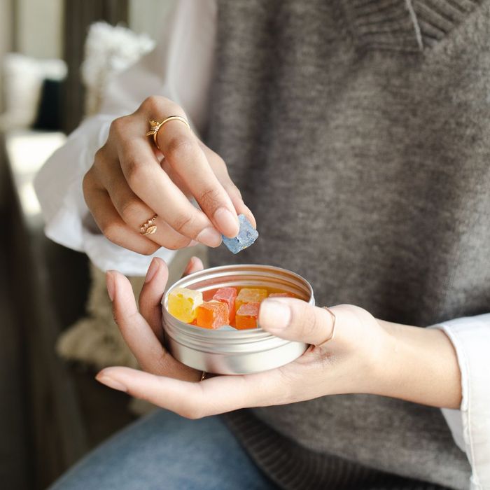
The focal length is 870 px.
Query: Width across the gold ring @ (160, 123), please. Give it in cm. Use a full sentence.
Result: Side to side, the width of the gold ring @ (160, 123) is about 1.7 centimetres.
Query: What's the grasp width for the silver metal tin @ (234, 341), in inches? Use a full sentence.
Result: To grasp the silver metal tin @ (234, 341), the gripper must open about 3.1 inches.
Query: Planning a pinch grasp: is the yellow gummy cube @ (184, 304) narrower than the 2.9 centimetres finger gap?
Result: yes
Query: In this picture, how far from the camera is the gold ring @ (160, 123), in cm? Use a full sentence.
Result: The gold ring @ (160, 123) has a depth from the camera of 49.8 centimetres.
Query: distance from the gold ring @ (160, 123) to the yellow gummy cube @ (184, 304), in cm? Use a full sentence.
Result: From the gold ring @ (160, 123) to the yellow gummy cube @ (184, 304) it is 10.9 centimetres.
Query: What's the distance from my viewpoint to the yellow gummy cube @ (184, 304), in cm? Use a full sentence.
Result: The yellow gummy cube @ (184, 304) lies at roughly 46.0 centimetres from the camera.
